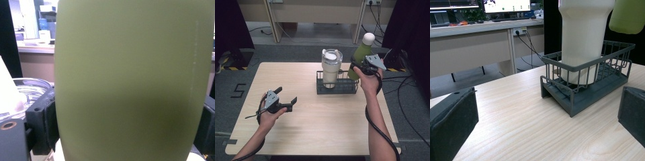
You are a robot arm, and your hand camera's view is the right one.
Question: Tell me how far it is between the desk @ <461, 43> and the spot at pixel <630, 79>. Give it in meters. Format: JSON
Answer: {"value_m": 1.401}

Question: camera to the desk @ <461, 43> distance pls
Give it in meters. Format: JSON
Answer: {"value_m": 1.358}

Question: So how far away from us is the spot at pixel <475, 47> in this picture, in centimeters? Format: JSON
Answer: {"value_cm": 145.2}

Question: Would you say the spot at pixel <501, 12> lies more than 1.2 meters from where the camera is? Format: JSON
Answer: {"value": true}

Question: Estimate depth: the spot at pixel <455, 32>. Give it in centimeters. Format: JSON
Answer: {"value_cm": 126.0}

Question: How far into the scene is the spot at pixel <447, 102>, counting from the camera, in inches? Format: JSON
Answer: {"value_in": 2.5}

